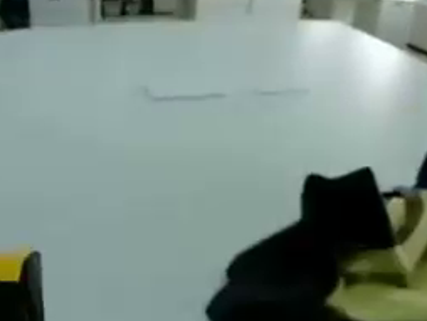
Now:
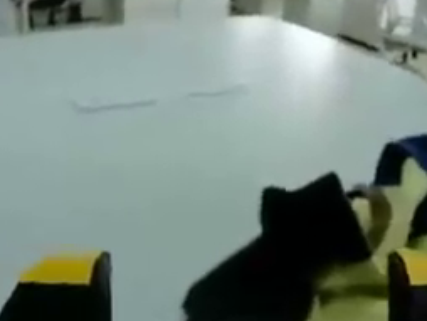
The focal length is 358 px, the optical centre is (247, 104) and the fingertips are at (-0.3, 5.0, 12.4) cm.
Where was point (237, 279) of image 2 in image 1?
[276, 255]
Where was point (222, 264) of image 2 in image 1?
[265, 240]
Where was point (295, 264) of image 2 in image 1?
[327, 247]
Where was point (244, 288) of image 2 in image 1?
[281, 263]
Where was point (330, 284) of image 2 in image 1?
[355, 269]
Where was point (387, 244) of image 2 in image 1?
[413, 240]
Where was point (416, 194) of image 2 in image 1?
out of view
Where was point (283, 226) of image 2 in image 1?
[321, 211]
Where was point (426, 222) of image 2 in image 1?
out of view
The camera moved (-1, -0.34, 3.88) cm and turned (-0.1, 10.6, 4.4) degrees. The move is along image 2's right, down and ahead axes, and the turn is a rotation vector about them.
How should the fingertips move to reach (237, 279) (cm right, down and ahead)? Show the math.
Match in image 1: (276, 255)
Lens distortion: too large to triangulate
Depth ≈ 23.7 cm
Right of the camera ≈ -0.7 cm
Down from the camera ≈ 12.7 cm
Offset = (right, down, depth) - fingertips = (-0.7, 12.7, 23.7) - (-0.3, 5.0, 12.4) = (-0.4, 7.7, 11.3) cm
Between the fingers? no
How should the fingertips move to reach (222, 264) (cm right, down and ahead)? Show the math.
Match in image 1: (265, 240)
Lens distortion: too large to triangulate
Depth ≈ 25.3 cm
Right of the camera ≈ -1.9 cm
Down from the camera ≈ 12.2 cm
Offset = (right, down, depth) - fingertips = (-1.9, 12.2, 25.3) - (-0.3, 5.0, 12.4) = (-1.6, 7.2, 12.9) cm
Between the fingers? no
